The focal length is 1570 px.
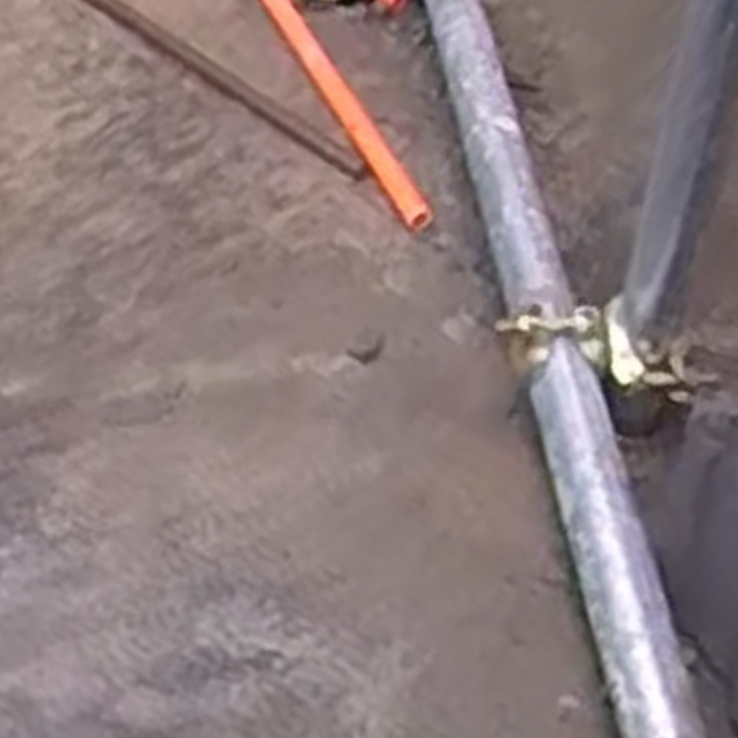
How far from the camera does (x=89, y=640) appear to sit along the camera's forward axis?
3.274ft

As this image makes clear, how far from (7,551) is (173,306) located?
9.75 inches

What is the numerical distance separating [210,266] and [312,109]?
0.730ft

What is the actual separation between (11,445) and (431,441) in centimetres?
29.4

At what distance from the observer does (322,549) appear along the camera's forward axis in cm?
106.4

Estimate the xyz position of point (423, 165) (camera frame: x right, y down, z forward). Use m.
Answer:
(0.046, -0.172, 1.323)

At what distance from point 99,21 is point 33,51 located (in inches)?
2.60

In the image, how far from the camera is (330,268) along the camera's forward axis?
1.254 m

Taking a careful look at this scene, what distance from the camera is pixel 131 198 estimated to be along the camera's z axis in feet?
4.223

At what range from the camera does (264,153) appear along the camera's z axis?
4.354 ft

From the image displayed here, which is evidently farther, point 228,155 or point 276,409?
point 228,155

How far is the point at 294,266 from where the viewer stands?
1251 millimetres

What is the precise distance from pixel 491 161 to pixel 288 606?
1.317 feet

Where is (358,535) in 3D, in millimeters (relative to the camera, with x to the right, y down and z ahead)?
(-7, 114, 1071)

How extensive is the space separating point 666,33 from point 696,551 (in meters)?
0.623

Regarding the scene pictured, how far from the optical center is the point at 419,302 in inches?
48.39

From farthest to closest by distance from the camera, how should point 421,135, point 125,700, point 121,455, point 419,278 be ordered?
1. point 421,135
2. point 419,278
3. point 121,455
4. point 125,700

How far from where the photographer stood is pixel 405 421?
1.143 m

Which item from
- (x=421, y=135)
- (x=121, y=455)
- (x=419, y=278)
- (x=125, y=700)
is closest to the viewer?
(x=125, y=700)

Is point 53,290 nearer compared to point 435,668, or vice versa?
point 435,668

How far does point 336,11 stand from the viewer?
147.1 cm

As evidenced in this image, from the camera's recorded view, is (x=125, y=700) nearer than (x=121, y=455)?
Yes

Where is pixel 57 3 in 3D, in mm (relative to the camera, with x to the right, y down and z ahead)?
(-288, -338, 1457)
